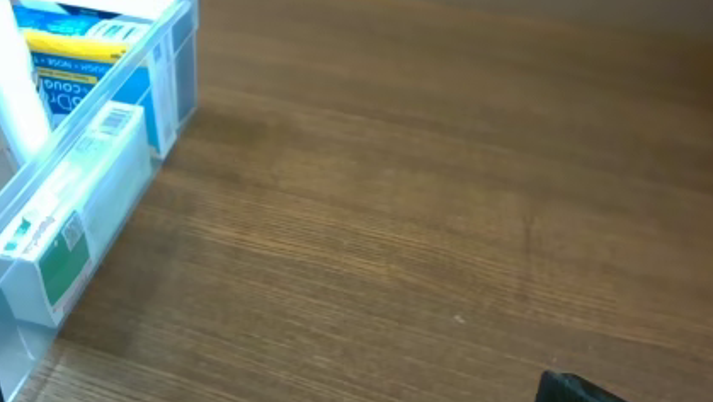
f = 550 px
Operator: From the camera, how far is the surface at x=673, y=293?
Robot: Roughly 0.330 meters
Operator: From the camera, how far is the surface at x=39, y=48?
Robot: Roughly 0.296 meters
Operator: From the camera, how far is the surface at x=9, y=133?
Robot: Roughly 0.258 meters
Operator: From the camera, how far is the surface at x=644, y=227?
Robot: Roughly 0.369 meters
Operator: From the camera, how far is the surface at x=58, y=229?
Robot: Roughly 0.232 meters
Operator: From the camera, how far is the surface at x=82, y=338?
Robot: Roughly 0.253 meters
